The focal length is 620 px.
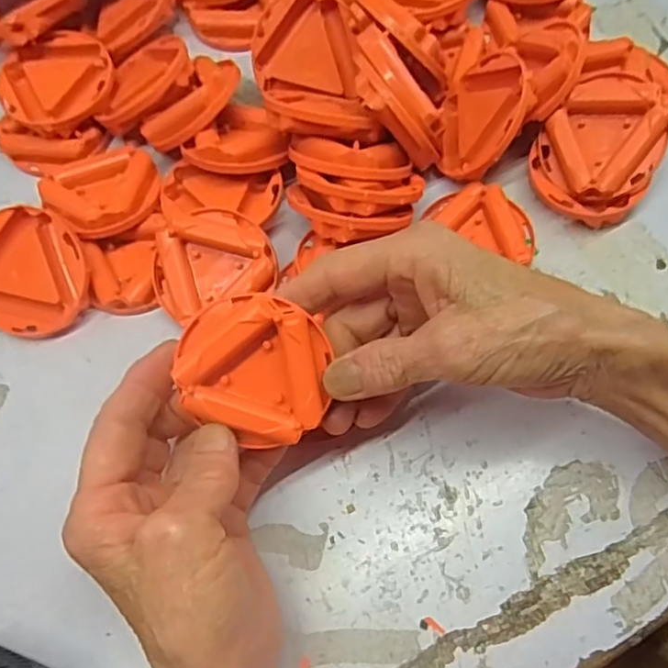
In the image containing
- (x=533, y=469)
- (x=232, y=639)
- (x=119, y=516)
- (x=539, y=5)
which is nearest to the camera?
(x=232, y=639)

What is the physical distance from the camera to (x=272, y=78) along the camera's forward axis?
38.9cm

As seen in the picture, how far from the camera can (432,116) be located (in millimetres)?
330

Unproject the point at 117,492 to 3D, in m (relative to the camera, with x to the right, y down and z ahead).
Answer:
(-0.080, 0.062, 0.237)

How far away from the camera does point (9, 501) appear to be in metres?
0.312

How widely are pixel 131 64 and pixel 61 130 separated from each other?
2.37 inches

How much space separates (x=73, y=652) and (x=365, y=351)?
7.52 inches

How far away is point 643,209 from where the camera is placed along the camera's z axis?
0.337m

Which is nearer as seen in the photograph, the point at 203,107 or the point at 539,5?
the point at 203,107

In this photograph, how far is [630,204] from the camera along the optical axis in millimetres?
329

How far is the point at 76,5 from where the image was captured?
16.43 inches

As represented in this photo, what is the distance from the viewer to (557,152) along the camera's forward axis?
0.334m

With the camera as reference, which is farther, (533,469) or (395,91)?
(395,91)

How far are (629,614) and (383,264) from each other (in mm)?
187

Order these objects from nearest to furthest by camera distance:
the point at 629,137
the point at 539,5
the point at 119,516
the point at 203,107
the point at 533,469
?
the point at 119,516 < the point at 533,469 < the point at 629,137 < the point at 203,107 < the point at 539,5

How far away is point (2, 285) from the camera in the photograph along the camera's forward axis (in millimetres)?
352

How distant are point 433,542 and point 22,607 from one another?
0.193 metres

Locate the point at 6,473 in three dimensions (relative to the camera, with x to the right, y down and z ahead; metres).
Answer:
(-0.160, 0.073, 0.321)

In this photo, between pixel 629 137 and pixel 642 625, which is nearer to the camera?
pixel 642 625

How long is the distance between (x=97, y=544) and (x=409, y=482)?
13.8 centimetres

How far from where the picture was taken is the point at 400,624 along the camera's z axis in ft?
0.852

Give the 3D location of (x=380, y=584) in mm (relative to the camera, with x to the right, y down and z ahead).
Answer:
(22, 117, 269)

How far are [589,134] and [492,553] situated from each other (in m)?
0.224
